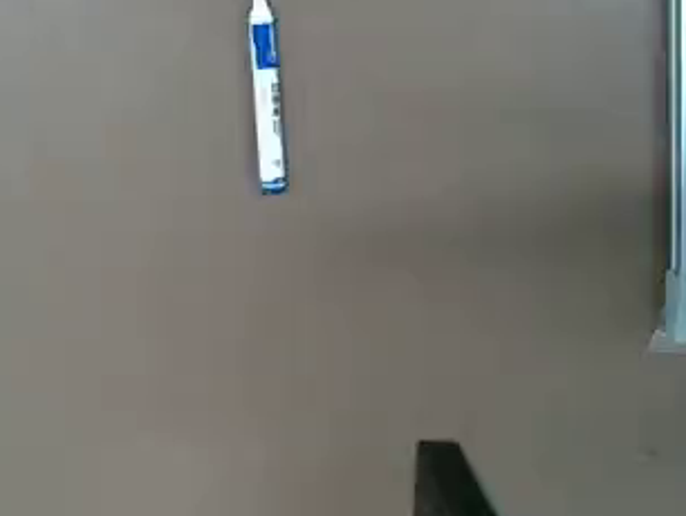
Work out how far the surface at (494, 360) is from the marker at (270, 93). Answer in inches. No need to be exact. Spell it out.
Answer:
nine inches
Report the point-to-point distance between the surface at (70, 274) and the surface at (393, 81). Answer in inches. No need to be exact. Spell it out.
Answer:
ten inches
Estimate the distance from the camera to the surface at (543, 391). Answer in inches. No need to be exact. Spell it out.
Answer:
twenty-four inches
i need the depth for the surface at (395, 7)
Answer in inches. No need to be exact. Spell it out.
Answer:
twenty-one inches
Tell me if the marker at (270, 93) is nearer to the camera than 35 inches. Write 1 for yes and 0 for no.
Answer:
1
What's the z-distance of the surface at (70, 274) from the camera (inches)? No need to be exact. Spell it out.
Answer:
twenty-two inches
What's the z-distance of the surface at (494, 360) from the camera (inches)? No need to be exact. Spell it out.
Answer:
twenty-four inches
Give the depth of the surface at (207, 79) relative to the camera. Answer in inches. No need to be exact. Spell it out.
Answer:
twenty-one inches
